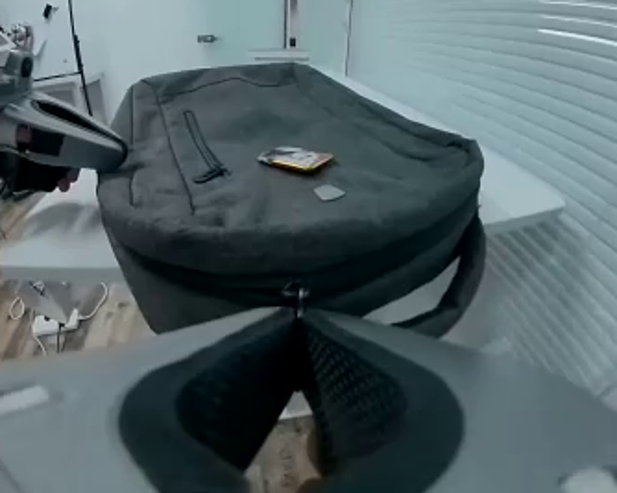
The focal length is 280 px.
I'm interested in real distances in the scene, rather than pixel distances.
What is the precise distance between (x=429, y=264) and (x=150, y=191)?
0.203 meters

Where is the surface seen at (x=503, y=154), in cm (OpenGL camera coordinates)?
(33.7, 14.0, -40.6)

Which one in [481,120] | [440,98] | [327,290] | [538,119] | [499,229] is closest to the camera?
[327,290]

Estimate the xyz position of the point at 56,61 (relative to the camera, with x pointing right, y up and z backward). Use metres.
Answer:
(-2.225, 1.443, -1.532)

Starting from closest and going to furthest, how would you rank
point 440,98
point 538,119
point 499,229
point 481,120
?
point 499,229 → point 538,119 → point 481,120 → point 440,98

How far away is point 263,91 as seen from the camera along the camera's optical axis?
36.3 centimetres

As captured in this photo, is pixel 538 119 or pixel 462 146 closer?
pixel 462 146

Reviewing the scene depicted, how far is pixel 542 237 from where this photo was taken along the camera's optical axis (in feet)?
1.209

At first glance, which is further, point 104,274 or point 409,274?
point 104,274

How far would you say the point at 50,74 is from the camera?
1588 mm

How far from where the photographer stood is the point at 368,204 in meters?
0.192

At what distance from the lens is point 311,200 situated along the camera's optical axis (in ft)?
0.689

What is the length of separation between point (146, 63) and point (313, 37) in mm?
2163

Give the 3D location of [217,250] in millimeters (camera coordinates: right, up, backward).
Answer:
(-40, -3, -121)

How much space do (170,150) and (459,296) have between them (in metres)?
0.277

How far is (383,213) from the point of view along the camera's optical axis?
0.450 feet

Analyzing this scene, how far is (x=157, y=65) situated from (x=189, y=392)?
336.2 centimetres

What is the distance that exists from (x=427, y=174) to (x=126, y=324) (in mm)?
1293

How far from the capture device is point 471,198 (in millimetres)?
174

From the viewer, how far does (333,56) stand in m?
1.041

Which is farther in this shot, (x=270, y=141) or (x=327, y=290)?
(x=270, y=141)

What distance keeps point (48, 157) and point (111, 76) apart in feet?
11.032

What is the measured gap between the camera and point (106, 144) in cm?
18.6
